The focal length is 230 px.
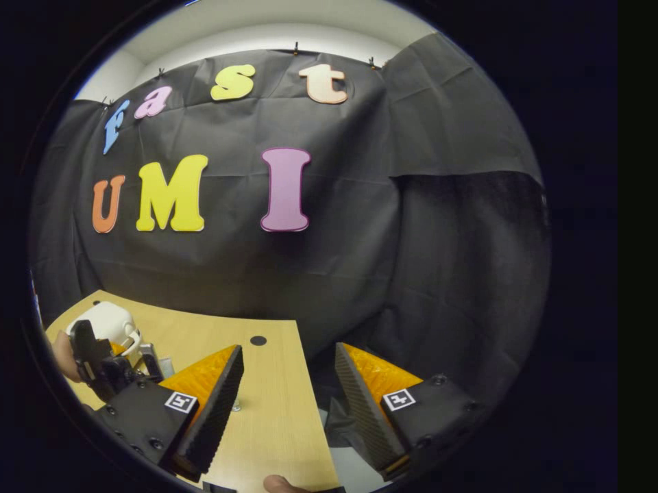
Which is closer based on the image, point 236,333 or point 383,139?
point 236,333

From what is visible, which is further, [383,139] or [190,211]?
[383,139]

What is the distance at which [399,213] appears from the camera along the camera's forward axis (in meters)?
0.835

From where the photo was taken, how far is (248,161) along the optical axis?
0.643 m

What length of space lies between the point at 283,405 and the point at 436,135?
3.285ft

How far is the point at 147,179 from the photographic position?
0.575 metres

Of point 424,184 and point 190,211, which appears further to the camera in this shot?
point 424,184

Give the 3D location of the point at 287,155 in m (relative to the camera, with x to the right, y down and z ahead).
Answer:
(-0.128, -0.347, 0.659)

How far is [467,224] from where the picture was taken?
61.0 cm

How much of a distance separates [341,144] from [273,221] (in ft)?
1.339

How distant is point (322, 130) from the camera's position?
0.680m

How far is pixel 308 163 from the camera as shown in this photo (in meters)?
0.685

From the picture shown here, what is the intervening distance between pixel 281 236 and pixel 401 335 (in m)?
0.670

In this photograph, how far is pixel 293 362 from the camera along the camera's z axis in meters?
0.533

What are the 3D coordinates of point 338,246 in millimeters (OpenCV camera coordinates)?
(34, -1, 782)

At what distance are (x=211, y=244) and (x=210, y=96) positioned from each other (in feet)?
2.333

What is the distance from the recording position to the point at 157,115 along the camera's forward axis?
0.538 m

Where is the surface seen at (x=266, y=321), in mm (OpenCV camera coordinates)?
(-225, 322, 743)

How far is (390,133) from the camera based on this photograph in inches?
30.99

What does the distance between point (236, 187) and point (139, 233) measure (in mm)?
474

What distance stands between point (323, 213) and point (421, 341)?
67.7cm
